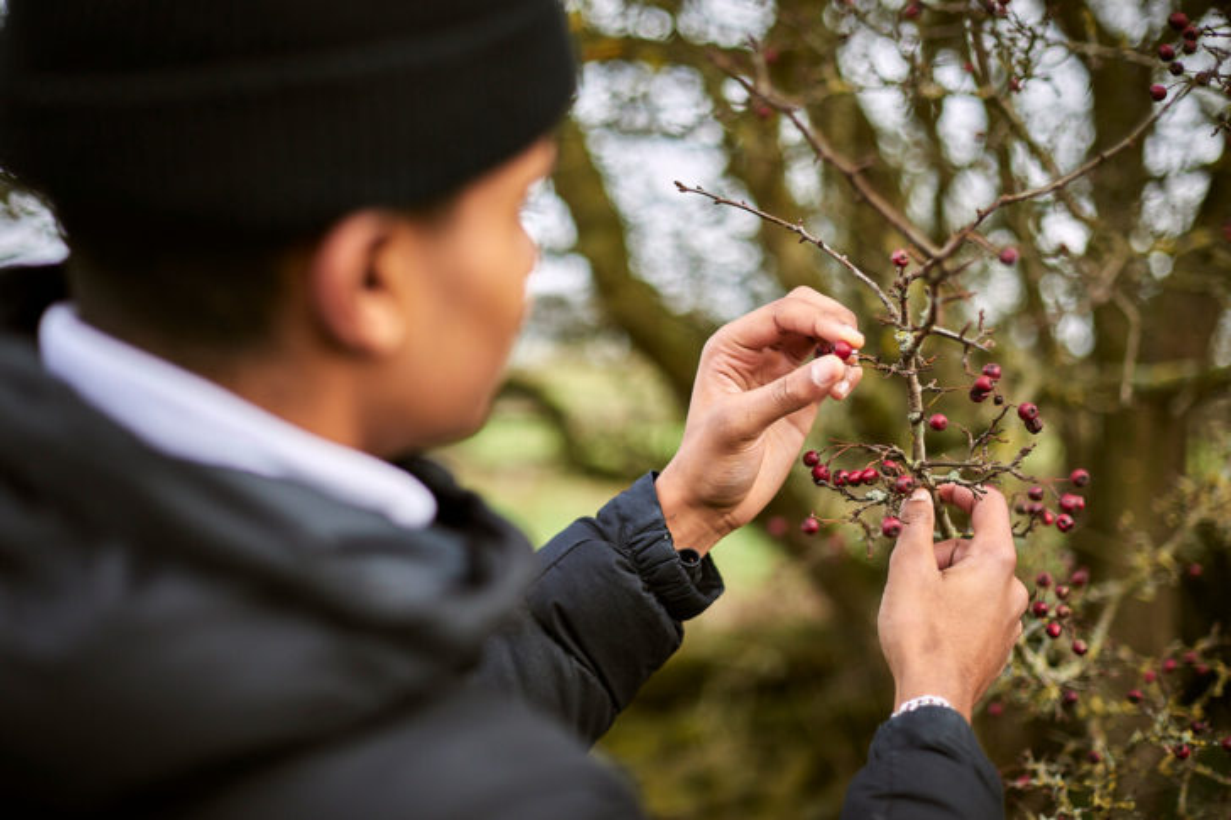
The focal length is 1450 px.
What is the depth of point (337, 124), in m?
0.587
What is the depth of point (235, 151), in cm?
57.9
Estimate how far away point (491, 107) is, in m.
0.614
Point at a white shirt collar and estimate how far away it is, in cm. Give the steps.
Location: (218, 421)
Edge pixels: (39, 344), (435, 516)
Size in the image = sqrt((435 - 39)**2 + (516 - 344)**2) = 432 px
Actual size ~ 18.0 cm
Depth = focal length * actual size / size in the image = 1450 * 18.0 / 432 = 60.4 cm
